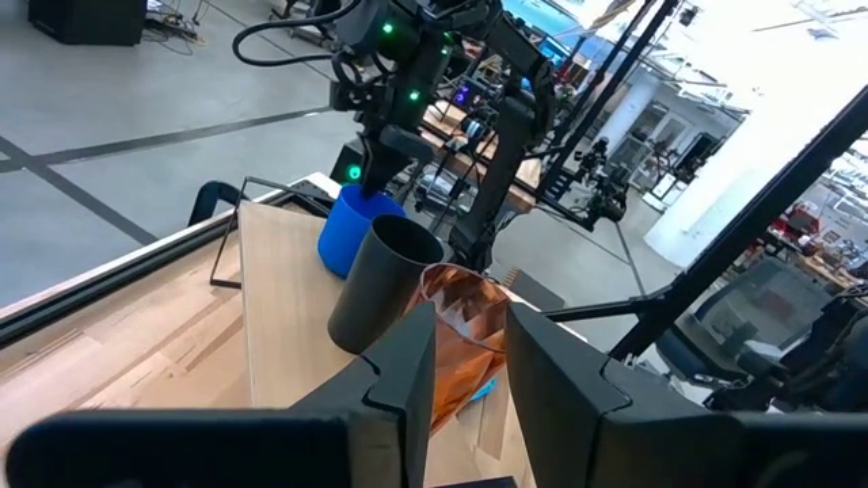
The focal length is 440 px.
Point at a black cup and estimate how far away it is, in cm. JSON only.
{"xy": [380, 285], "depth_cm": 39.4}
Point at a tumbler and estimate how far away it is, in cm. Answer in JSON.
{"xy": [468, 319], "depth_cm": 34.7}
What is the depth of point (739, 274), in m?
2.647
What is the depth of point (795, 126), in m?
4.213
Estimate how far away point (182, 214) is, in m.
2.091
